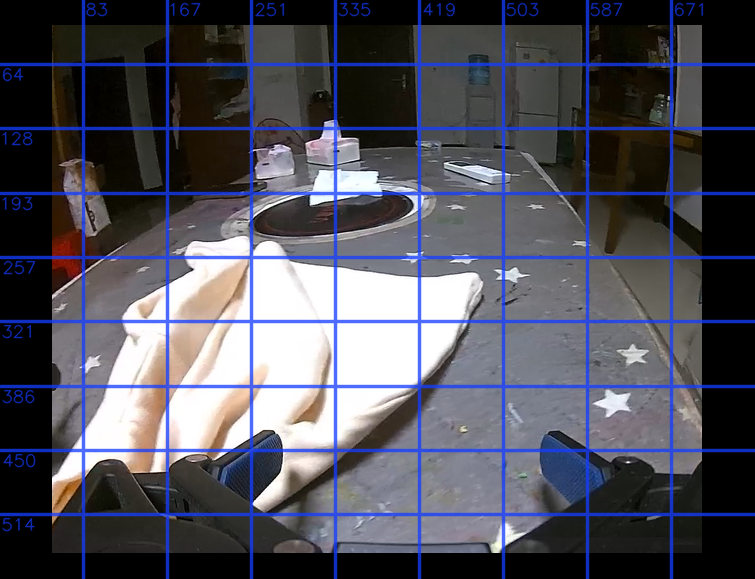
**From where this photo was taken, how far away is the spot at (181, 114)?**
About 3.40 m from the camera.

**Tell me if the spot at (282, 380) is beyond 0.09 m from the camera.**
Yes

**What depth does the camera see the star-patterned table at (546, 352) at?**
I'd estimate 0.24 m.

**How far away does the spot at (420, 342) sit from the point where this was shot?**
The depth is 0.25 m.

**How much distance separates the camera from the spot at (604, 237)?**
Looks like 2.21 m.

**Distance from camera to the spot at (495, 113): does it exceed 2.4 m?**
Yes

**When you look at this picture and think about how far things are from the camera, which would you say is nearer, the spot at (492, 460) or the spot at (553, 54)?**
The spot at (492, 460) is nearer.

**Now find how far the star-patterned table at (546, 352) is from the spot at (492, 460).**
approx 0.10 m

